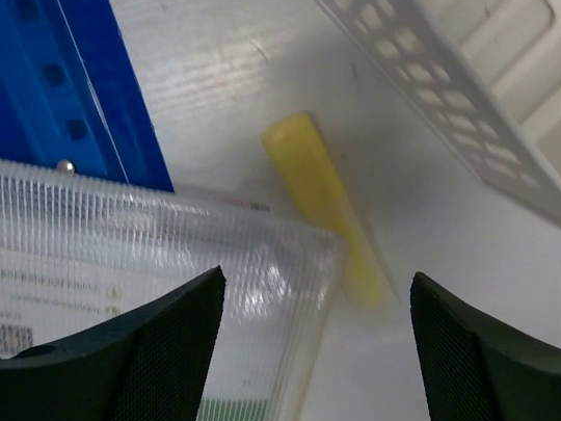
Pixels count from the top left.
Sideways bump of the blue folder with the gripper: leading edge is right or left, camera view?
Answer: Left
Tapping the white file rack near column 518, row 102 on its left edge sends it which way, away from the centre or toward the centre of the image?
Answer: Away from the centre
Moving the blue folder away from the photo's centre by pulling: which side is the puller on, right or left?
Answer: Left
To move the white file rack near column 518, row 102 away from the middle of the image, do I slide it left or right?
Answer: Right
